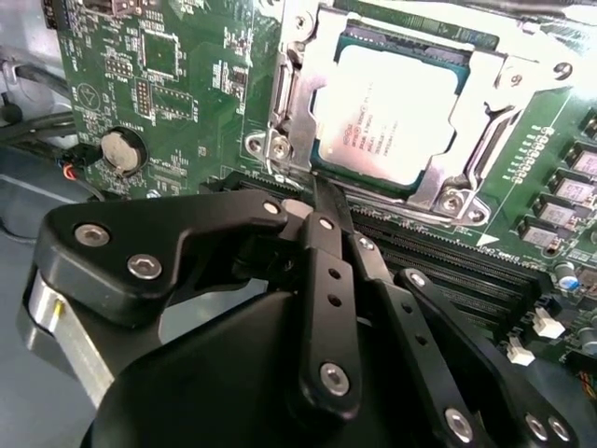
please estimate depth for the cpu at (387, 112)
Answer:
12.6 centimetres, roughly.
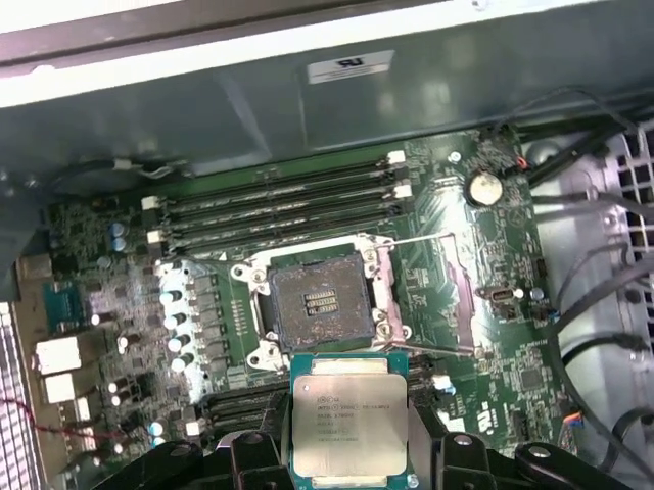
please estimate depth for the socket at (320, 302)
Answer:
25.1 centimetres, roughly.
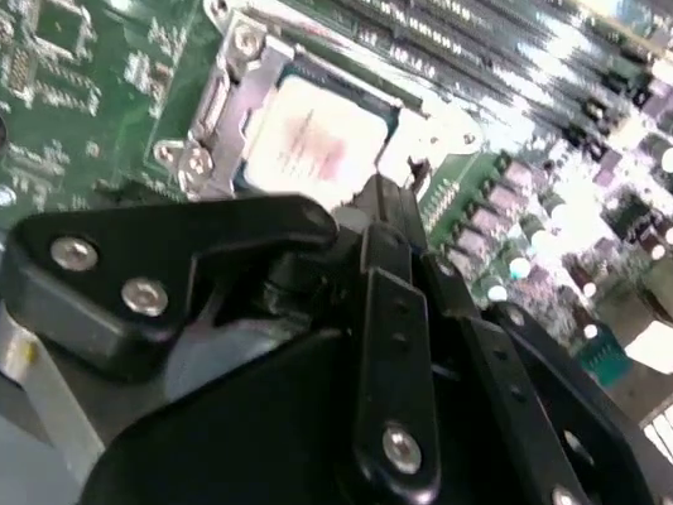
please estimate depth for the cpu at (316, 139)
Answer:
17.1 centimetres, roughly.
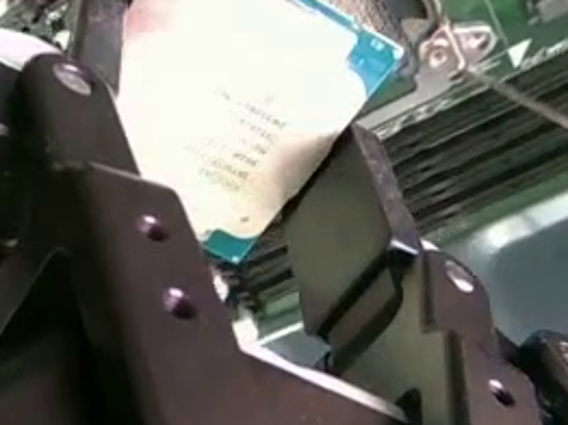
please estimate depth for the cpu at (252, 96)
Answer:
14.4 centimetres, roughly.
